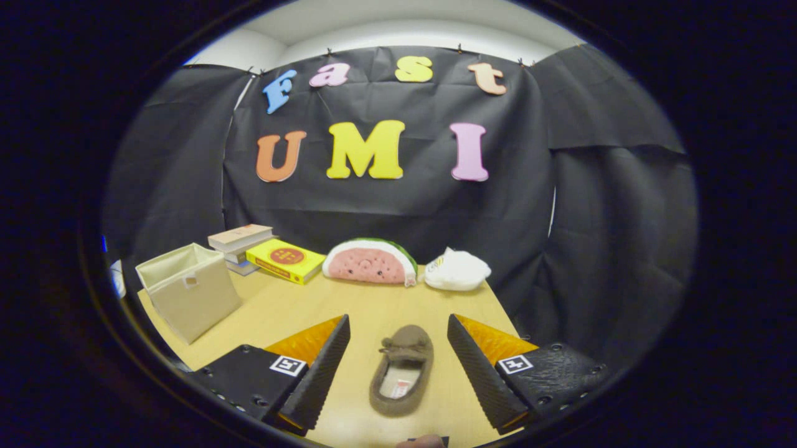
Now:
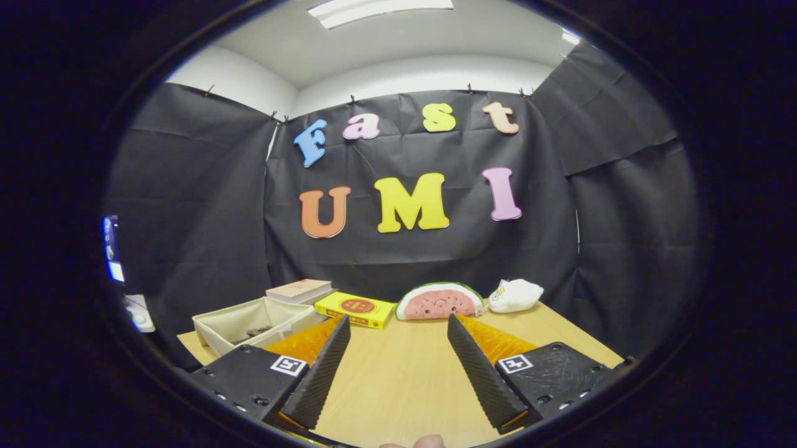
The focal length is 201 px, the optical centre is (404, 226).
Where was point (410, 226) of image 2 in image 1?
[359, 173]
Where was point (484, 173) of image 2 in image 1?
[452, 127]
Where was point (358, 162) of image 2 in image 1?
[319, 107]
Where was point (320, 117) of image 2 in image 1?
[293, 68]
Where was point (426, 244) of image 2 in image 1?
[375, 195]
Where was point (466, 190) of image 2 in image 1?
[427, 141]
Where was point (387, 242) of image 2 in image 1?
[335, 189]
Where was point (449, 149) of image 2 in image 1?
[418, 99]
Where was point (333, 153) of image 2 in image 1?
[296, 99]
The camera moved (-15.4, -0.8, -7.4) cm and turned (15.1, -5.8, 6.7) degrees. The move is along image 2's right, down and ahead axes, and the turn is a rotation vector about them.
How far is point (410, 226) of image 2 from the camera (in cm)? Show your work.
In image 1: (359, 173)
Lens distortion: too large to triangulate
Depth ~ 96.5 cm
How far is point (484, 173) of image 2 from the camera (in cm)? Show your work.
In image 1: (452, 127)
Lens distortion: too large to triangulate
Depth ~ 91.0 cm
